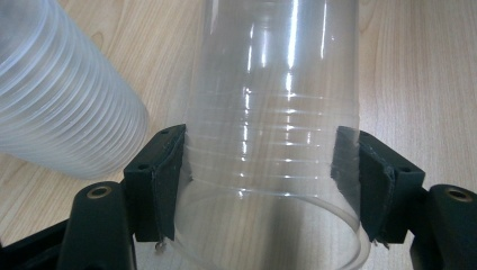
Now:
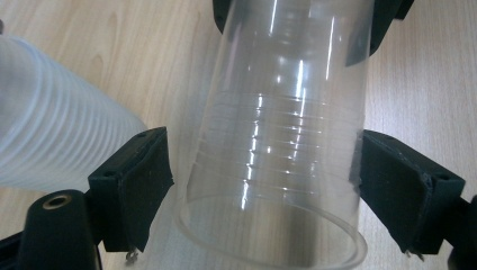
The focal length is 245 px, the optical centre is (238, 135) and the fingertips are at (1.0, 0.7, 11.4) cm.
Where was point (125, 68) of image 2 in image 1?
[128, 47]
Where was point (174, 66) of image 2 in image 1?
[182, 50]
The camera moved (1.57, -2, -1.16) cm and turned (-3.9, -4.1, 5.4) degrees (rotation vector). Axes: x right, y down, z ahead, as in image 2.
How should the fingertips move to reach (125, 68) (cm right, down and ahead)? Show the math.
Match in image 1: (128, 47)
Lens distortion: small
Without the rotation = (128, 47) rotated by (3.9, 4.1, -5.4) degrees = (138, 41)
Parallax in y = 41 - 68 = -27 px
Pixels from centre = 41 - 135 = -94 px
Depth = (focal length * move down - pixels from centre * move ahead) / parallax = (245 * (-2) - (-94) * (-1.16)) / (-27) = (-490 - 109.04) / (-27) = -599.04 / (-27) = 22.2 cm
Right of the camera = (x - centre x) * depth / focal length = (125 - 238) * 22.2 / 245 = -10.2 cm
Down from the camera = (y - centre y) * depth / focal length = (68 - 135) * 22.2 / 245 = -6.1 cm
Offset = (right, down, depth) - fingertips = (-10.2, -6.1, 22.2) - (1.0, 0.7, 11.4) = (-11.2, -6.8, 10.8) cm
Would the fingertips close on that exact spot? no
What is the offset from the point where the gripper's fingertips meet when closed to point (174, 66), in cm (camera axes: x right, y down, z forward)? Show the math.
Match in image 1: (182, 50)
Lens distortion: small
Without the rotation = (182, 50) rotated by (3.9, 4.1, -5.4) degrees = (190, 37)
Parallax in y = 37 - 66 = -29 px
Pixels from centre = 37 - 135 = -98 px
Depth = (focal length * move down - pixels from centre * move ahead) / parallax = (245 * (-2) - (-98) * (-1.16)) / (-29) = (-490 - 113.68) / (-29) = -603.68 / (-29) = 20.8 cm
Right of the camera = (x - centre x) * depth / focal length = (174 - 238) * 20.8 / 245 = -5.4 cm
Down from the camera = (y - centre y) * depth / focal length = (66 - 135) * 20.8 / 245 = -5.9 cm
Offset = (right, down, depth) - fingertips = (-5.4, -5.9, 20.8) - (1.0, 0.7, 11.4) = (-6.4, -6.6, 9.4) cm
Would the fingertips close on that exact spot? no
